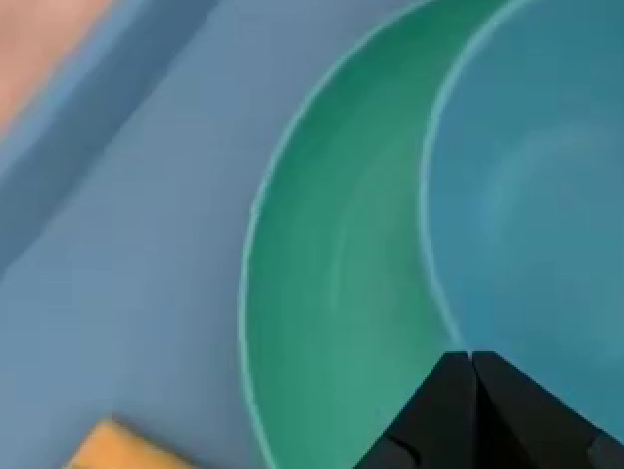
distance from point (264,90) to point (162,286) (inches): 3.2
point (264,90) z distance from camera (inches): 9.9
point (343,366) camera depth (inches): 9.1
camera range to point (333,394) (inches): 9.0
distance from point (343,366) to point (375,214) (inches): 2.2
point (375,214) z distance from camera (inches): 9.4
point (162,286) observed depth (inches): 9.3
